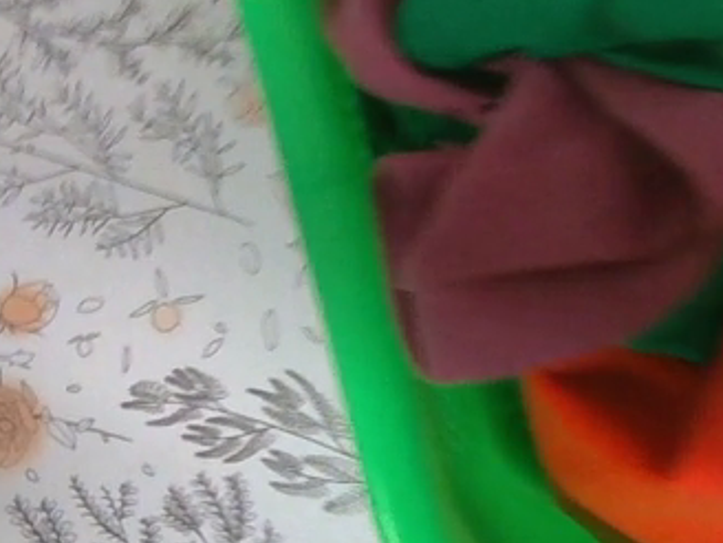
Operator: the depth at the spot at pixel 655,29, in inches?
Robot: 6.6 in
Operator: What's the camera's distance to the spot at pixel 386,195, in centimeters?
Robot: 19.1 cm
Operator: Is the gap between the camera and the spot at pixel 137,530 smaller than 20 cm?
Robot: no
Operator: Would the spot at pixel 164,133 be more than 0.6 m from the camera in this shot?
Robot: no
